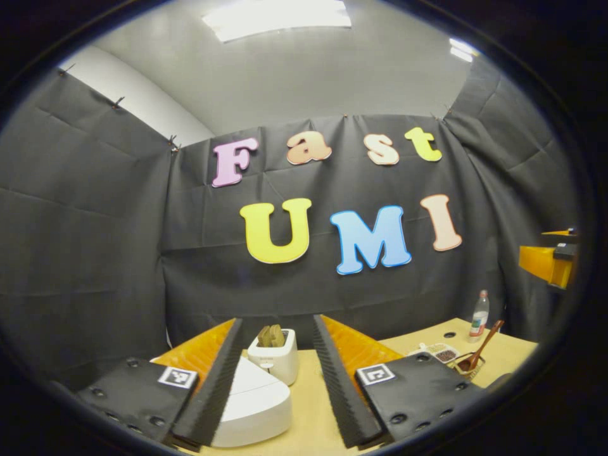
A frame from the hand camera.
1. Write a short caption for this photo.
A gripper with two jaws faces a wooden table in front of a black curtain with colorful letters.
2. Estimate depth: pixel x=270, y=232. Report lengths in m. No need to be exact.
0.95 m
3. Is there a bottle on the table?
Yes, a clear one.
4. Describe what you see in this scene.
A fisheye view shows two black and orange gripper jaws over a pale wooden surface with several objects on it, including a white toaster and a rounded white object. Behind it, a dark curtain hangs with big colorful letters on it, and a bright light shines on the ceiling.
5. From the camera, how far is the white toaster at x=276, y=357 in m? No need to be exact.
0.46 m
